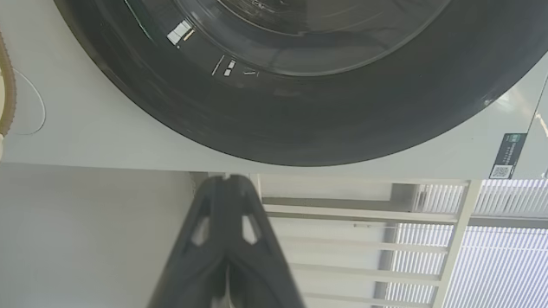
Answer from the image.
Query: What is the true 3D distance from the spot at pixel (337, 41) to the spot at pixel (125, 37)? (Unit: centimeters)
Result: 20.4 cm
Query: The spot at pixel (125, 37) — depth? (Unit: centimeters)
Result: 37.5 cm
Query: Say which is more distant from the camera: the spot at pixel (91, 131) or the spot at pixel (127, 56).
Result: the spot at pixel (91, 131)
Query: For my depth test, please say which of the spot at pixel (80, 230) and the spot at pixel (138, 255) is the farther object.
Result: the spot at pixel (138, 255)
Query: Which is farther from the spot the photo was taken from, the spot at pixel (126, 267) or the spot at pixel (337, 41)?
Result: the spot at pixel (126, 267)
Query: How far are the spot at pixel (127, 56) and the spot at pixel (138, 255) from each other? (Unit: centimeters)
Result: 85.2 cm
